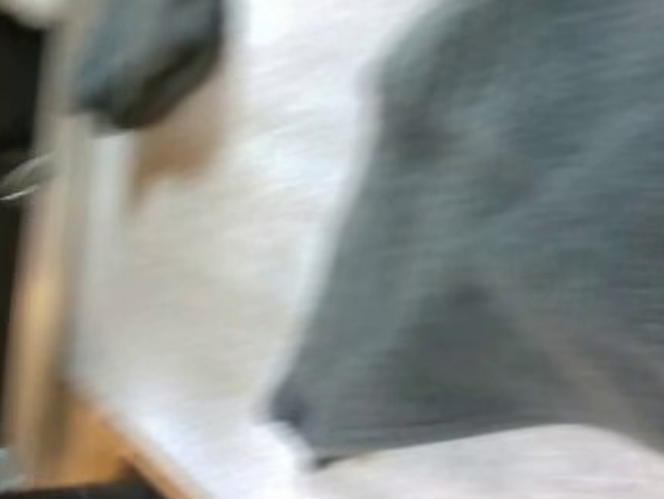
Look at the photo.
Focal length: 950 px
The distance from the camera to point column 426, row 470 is 30.3 cm.
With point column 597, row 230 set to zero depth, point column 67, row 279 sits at 38.1 cm.
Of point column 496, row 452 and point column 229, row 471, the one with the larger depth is point column 229, row 471.
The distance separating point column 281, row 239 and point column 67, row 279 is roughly 28.4 cm.
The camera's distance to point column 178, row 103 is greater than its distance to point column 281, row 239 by 9.6 cm.
